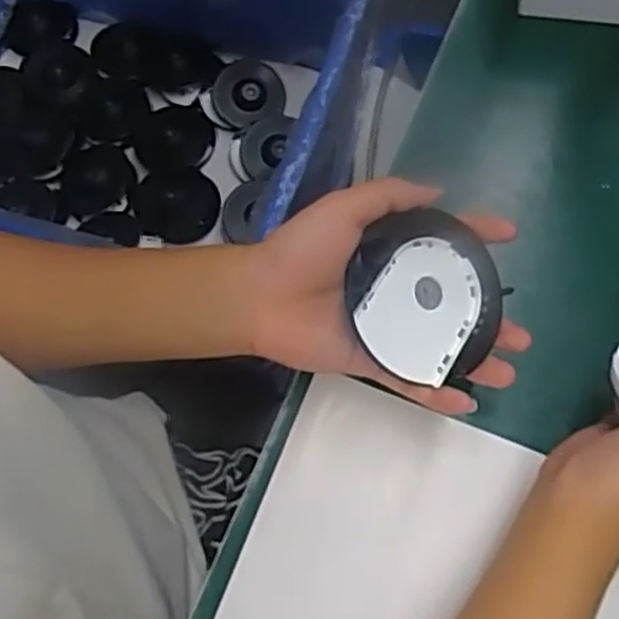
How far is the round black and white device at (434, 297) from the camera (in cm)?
41.5
